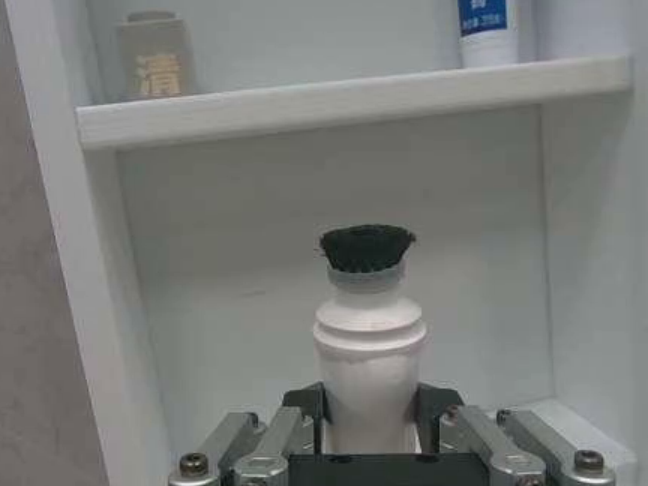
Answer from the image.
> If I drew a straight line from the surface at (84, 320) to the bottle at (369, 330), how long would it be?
Approx. 5.5 inches.
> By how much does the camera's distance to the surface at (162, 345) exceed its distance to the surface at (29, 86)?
Approx. 4.5 inches.
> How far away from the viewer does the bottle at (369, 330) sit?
Approx. 7.1 inches.
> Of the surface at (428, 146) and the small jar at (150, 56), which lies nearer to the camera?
The small jar at (150, 56).
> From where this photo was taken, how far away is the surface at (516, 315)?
Approx. 15.7 inches.
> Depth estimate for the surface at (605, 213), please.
Approx. 12.7 inches.
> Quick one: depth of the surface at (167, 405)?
Approx. 14.1 inches.
